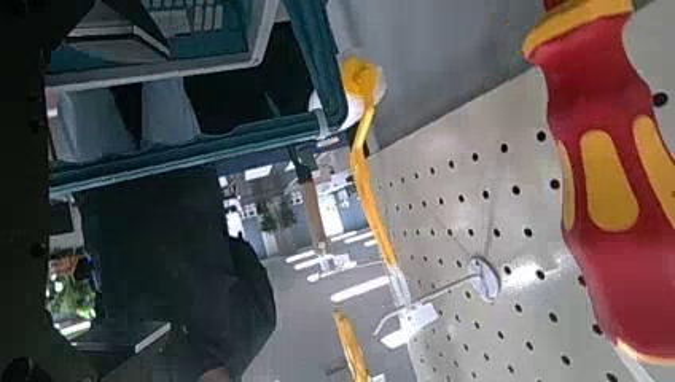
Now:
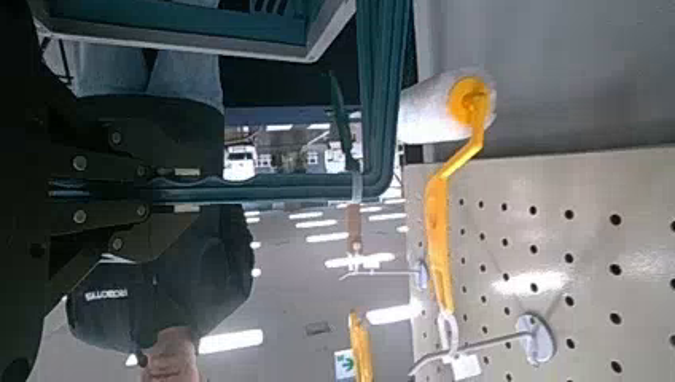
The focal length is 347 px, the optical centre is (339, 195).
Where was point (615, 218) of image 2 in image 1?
[504, 147]
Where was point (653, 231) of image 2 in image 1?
[529, 146]
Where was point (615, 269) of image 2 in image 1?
[515, 190]
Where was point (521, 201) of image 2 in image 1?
[441, 160]
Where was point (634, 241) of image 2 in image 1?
[520, 160]
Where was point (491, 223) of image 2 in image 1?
[427, 189]
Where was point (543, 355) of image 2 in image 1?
[493, 290]
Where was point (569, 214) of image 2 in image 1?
[474, 157]
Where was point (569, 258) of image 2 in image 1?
[485, 195]
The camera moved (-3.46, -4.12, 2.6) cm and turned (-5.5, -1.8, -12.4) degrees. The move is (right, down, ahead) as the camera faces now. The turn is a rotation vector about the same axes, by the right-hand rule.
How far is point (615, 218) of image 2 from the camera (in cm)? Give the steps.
Same point in image 1: (504, 147)
Lens distortion: small
Corrected for the turn = (504, 147) rotated by (5.5, 1.8, 12.4) degrees = (530, 151)
Disparity in x = 530 - 615 = -85 px
Pixels from centre = 530 - 339 = 191 px
Depth = (focal length * move right - pixels from centre * move ahead) / disparity = (347 * (-3.46) - 191 * 2.6) / (-85) = (-1200.62 - 496.6) / (-85) = -1697.22 / (-85) = 20.0 cm
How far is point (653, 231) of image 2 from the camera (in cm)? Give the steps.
Same point in image 1: (529, 146)
Lens distortion: small
Corrected for the turn = (529, 146) rotated by (5.5, 1.8, 12.4) degrees = (556, 155)
Disparity in x = 556 - 653 = -97 px
Pixels from centre = 556 - 339 = 217 px
Depth = (focal length * move right - pixels from centre * move ahead) / disparity = (347 * (-3.46) - 217 * 2.6) / (-97) = (-1200.62 - 564.2) / (-97) = -1764.82 / (-97) = 18.2 cm
